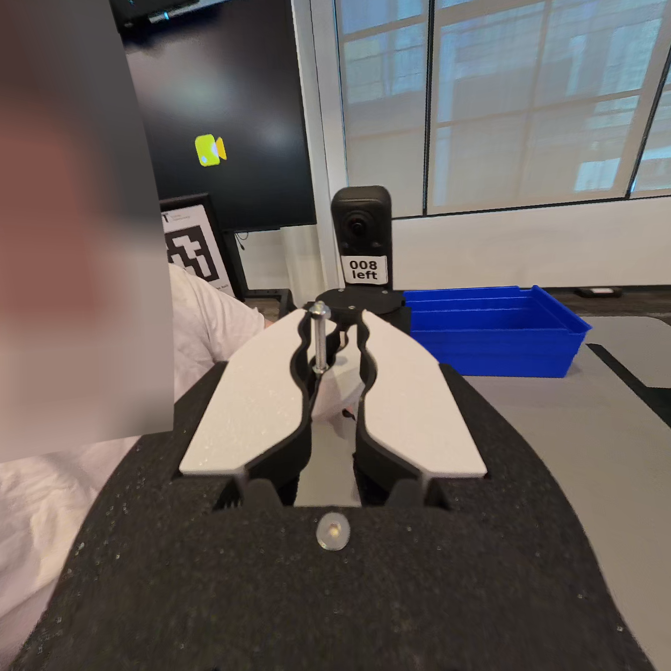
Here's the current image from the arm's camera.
* **the spot at pixel (94, 474) or the spot at pixel (634, 262) nearer camera:** The spot at pixel (94, 474)
* **the spot at pixel (617, 555) or the spot at pixel (115, 607) nearer camera:** The spot at pixel (115, 607)
* **depth of the spot at pixel (476, 29):** 2.05 m
* **distance camera to the spot at pixel (405, 99):** 2.32 m
* **the spot at pixel (666, 202) camera range:** 2.17 m
